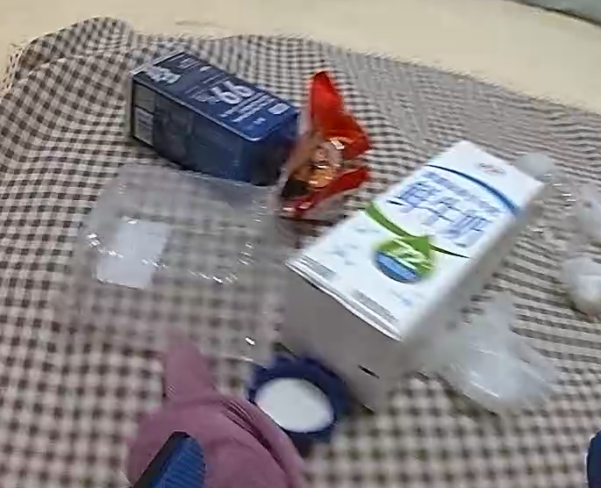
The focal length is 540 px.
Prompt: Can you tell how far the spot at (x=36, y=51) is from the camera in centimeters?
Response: 47.3 cm

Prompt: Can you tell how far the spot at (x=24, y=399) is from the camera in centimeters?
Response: 27.1 cm

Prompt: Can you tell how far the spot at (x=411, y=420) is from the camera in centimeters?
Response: 29.2 cm

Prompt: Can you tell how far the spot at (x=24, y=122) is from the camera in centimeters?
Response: 40.5 cm

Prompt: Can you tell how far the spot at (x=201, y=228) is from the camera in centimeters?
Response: 37.6 cm

